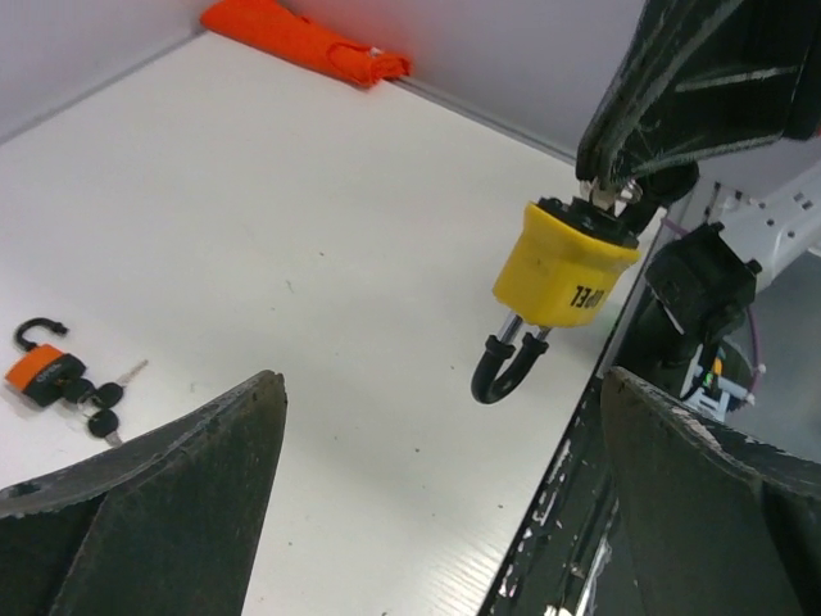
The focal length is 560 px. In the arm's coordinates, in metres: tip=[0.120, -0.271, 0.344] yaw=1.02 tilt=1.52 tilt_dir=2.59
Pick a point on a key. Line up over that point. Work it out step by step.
Key: at (107, 398)
Spot straight below the gripper: (394, 596)
Gap right in the picture ≈ -0.254 m
Gap up in the picture ≈ 0.147 m
Picture right, in the arm's axes = (cos(yaw), sin(yaw)) = (cos(1.02), sin(1.02)) = (0.523, 0.852)
Picture up, in the arm's axes = (-sin(yaw), cos(yaw)) = (-0.852, 0.523)
Move = gap right × picture right + gap up × picture up = -0.254 × (0.523, 0.852) + 0.147 × (-0.852, 0.523) = (-0.258, -0.140) m
New position = tip + move = (0.120, -0.271) + (-0.258, -0.140) = (-0.138, -0.411) m
Distance to move = √((-0.258)² + (-0.140)²) = 0.294 m
Lined up before moving (within 0.02 m)? 0.294 ≥ 0.02, so no
